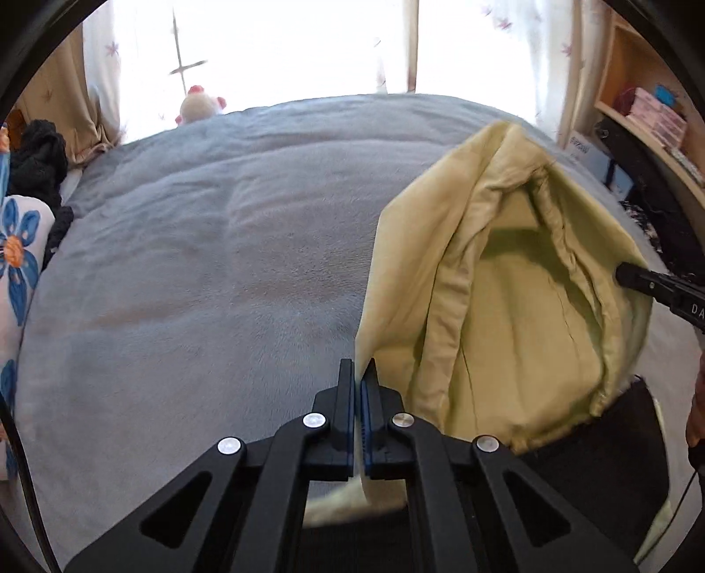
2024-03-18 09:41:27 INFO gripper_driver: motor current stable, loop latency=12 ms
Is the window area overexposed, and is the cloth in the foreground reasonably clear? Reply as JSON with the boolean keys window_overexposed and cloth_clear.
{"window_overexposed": true, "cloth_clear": true}
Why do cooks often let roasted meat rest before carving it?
Resting lets the juices settle back through the meat, so less runs out when it is cut.
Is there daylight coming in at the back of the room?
Yes, bright daylight is coming in through the window at the back.
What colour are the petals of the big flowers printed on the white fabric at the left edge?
Blue
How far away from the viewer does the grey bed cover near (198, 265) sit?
280 millimetres
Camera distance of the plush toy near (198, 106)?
597 millimetres
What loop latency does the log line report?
12 ms
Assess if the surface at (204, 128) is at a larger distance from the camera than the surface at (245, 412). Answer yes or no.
yes
